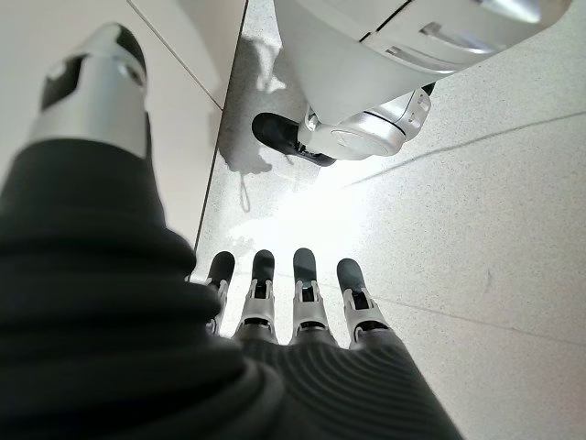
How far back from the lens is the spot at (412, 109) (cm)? It's about 30.8 centimeters away.
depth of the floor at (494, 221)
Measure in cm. Roughly 64.8 centimeters from the viewpoint.
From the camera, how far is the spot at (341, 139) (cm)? It's roughly 35.4 centimeters from the lens.
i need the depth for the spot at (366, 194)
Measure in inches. Roughly 24.9 inches.
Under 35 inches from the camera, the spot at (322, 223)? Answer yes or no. Yes
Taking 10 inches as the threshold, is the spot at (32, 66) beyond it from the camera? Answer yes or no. No
